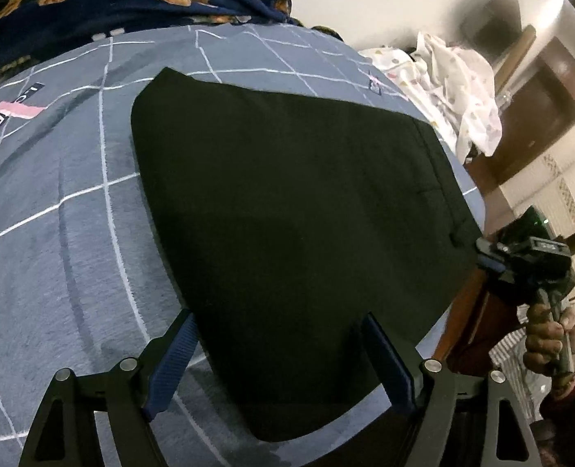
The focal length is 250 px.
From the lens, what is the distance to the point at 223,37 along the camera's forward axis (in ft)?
0.921

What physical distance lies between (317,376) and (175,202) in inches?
4.72

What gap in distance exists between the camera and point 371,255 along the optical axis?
16.6cm

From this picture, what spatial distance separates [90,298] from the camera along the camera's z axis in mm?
102

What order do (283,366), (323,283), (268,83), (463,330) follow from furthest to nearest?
(463,330) > (268,83) > (323,283) > (283,366)

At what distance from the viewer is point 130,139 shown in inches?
6.12

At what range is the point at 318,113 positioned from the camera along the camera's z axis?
218 millimetres

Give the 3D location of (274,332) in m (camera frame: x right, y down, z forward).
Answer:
(-0.006, 0.048, 0.115)

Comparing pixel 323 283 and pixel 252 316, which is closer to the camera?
pixel 252 316

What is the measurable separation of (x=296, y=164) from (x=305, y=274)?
8.1 cm

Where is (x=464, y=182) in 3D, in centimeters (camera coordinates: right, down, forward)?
(35.1, -10.5, 39.9)

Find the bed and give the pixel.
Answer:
(46, 231)

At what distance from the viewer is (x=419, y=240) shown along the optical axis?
0.197m

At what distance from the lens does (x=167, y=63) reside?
0.209m

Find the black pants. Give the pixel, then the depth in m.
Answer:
[299,222], 0.149 m

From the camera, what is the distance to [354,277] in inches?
5.84

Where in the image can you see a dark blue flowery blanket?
(87,14)

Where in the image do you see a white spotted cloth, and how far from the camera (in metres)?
(463, 92), 0.657 metres

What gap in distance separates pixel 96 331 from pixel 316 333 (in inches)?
4.65

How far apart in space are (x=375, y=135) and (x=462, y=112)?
0.794m
